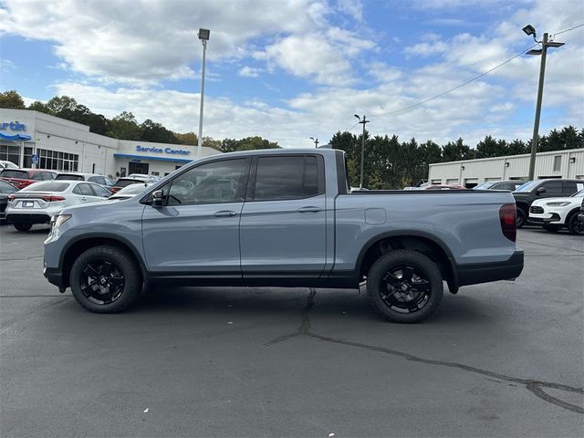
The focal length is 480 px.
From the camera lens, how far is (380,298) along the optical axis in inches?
213

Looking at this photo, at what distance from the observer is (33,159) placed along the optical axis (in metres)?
36.7

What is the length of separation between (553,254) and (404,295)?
24.3 feet

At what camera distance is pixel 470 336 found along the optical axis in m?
5.09

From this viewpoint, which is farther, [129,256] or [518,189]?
[518,189]

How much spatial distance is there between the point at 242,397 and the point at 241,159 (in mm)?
2939

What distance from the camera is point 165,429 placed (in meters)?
3.13

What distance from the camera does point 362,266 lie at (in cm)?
556

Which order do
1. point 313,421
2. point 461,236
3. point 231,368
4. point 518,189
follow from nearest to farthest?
point 313,421, point 231,368, point 461,236, point 518,189

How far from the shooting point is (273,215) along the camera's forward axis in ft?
17.6

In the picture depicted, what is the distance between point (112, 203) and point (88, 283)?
996mm

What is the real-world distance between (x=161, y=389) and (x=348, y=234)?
2.55 metres

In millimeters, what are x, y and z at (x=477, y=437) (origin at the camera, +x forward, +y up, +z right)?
(3064, -1397, 1187)

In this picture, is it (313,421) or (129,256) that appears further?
(129,256)

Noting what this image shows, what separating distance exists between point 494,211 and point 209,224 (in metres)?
3.18

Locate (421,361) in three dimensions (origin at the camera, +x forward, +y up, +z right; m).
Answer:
(4.33, -1.29, 1.17)

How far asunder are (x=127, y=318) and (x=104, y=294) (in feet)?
1.50

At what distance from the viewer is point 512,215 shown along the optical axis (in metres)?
5.30

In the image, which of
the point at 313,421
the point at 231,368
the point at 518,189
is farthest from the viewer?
the point at 518,189

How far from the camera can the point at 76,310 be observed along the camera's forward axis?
5.86m

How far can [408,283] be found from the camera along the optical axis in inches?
212

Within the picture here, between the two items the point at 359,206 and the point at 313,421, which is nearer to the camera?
the point at 313,421

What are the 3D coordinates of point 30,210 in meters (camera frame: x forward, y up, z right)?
(13.15, 0.24, -7.17)
